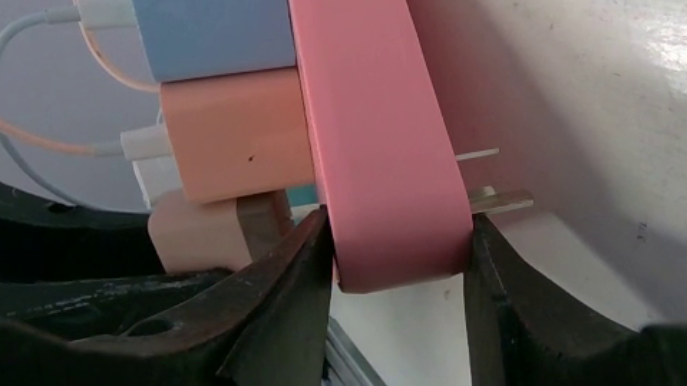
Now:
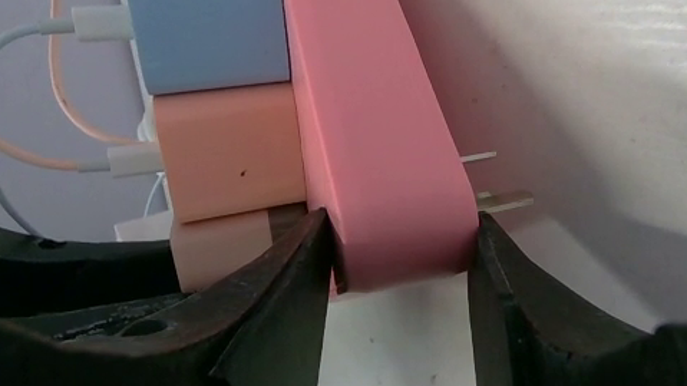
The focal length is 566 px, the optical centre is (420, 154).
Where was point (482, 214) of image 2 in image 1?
on the gripper
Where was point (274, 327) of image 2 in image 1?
on the gripper
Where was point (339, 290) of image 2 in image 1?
on the gripper
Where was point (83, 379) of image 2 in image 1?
on the gripper
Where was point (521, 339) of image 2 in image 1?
on the gripper
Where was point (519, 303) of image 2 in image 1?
on the gripper
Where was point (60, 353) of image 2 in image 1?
on the gripper
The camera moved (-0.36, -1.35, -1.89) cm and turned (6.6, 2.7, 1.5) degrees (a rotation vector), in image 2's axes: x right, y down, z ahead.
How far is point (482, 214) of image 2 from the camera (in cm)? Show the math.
Match in image 1: it moves with the camera, so can't triangulate
Depth by eye ≈ 14.0 cm
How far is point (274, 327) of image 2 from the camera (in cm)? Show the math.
Match in image 1: it moves with the camera, so can't triangulate
Depth by eye ≈ 8.5 cm
